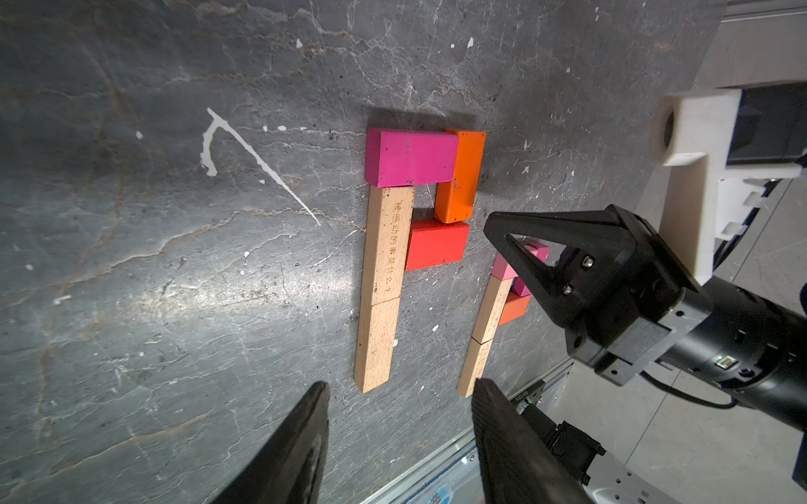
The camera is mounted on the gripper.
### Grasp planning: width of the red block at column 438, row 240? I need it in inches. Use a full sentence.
The true width of the red block at column 438, row 240 is 1.2 in.

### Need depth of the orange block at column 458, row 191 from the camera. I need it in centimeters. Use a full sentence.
In this image, the depth of the orange block at column 458, row 191 is roughly 20.0 cm.

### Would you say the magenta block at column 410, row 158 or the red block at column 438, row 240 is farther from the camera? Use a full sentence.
Seen from the camera, of the magenta block at column 410, row 158 and the red block at column 438, row 240 the further one is the red block.

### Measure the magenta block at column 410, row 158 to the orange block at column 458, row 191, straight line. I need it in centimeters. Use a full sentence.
The Euclidean distance from the magenta block at column 410, row 158 to the orange block at column 458, row 191 measures 5.2 cm.

